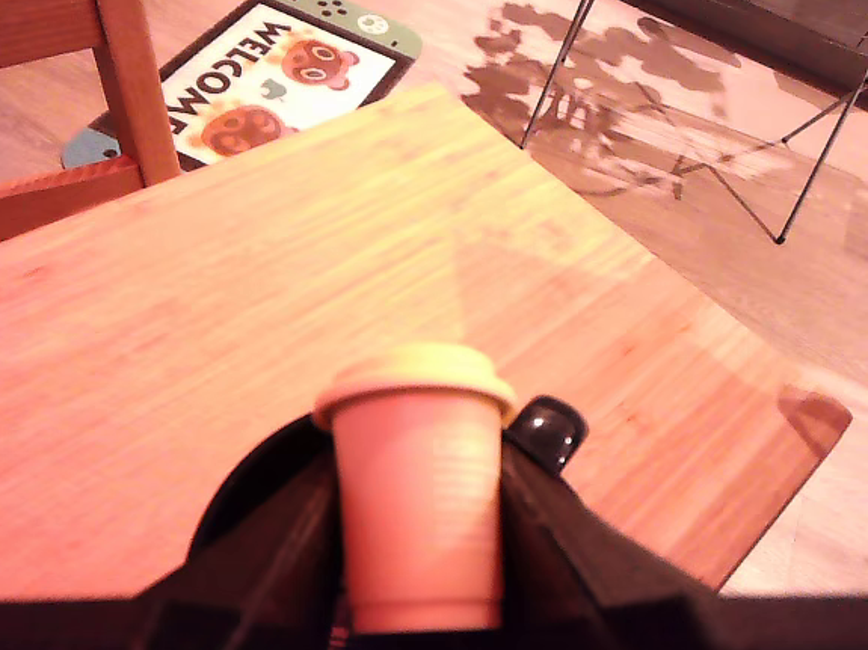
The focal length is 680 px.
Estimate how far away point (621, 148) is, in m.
1.666
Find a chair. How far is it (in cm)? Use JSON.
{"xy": [30, 17], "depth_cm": 38.0}
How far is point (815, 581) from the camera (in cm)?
107.9
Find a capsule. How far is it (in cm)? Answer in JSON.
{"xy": [415, 483], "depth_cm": 10.1}
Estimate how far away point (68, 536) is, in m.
0.210
